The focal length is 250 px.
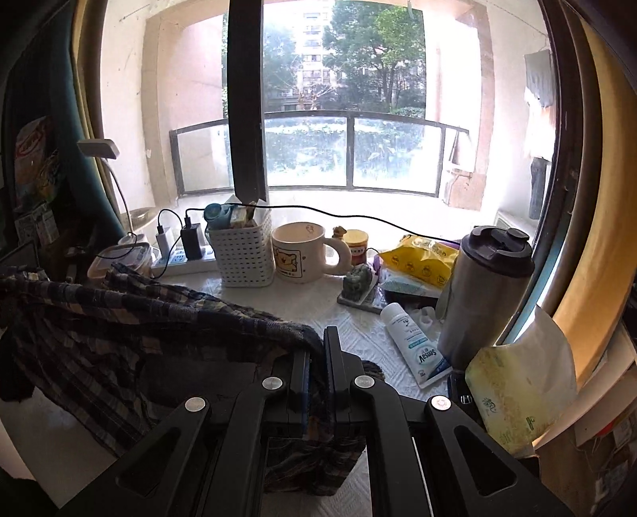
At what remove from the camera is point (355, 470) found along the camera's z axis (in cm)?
17.4

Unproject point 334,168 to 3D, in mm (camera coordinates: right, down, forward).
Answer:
(149, -831, 1823)

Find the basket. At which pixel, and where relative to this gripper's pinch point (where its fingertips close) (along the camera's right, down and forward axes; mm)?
(243, 255), offset (-122, -65, 268)

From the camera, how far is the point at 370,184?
1.890m

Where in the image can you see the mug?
[299,255]

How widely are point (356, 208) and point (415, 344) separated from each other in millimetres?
1586

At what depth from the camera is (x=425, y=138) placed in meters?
1.619

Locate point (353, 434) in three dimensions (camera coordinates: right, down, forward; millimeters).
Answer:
(12, 51, 64)

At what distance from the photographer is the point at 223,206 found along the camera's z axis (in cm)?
36.5

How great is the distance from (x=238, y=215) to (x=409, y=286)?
289mm

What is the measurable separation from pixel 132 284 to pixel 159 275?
0.307 ft

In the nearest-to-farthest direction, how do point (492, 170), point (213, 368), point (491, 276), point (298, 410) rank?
point (298, 410) → point (213, 368) → point (491, 276) → point (492, 170)

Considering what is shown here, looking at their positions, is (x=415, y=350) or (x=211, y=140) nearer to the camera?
(x=415, y=350)

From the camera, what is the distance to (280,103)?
61.03 inches

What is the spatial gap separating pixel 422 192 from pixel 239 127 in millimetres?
1862

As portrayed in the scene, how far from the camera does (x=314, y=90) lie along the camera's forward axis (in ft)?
4.908

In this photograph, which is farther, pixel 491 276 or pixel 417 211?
pixel 417 211

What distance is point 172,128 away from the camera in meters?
1.626

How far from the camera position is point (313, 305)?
0.384 meters

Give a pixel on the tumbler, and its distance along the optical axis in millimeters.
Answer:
(484,294), 196 millimeters

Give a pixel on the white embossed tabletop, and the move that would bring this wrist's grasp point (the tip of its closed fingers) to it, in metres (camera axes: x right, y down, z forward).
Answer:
(331, 314), offset (0.022, 0.027, 0.233)
